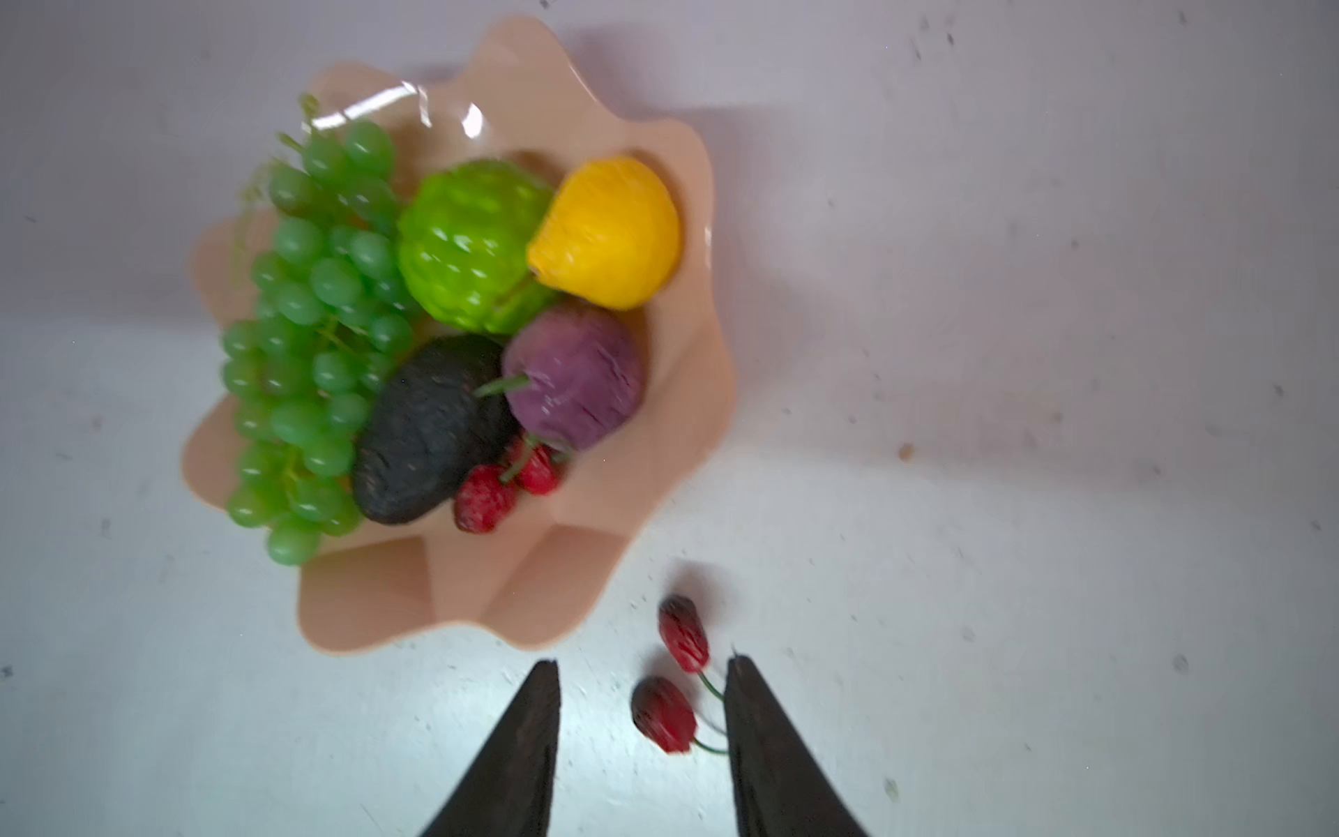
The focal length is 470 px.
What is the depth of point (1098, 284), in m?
0.209
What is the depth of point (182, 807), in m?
0.263
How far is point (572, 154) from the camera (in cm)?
22.5
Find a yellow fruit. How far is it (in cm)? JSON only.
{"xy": [607, 245], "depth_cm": 16.8}
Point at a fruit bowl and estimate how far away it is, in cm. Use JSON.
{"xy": [392, 582], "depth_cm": 20.1}
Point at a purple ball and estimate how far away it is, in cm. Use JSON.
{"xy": [574, 350], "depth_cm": 18.0}
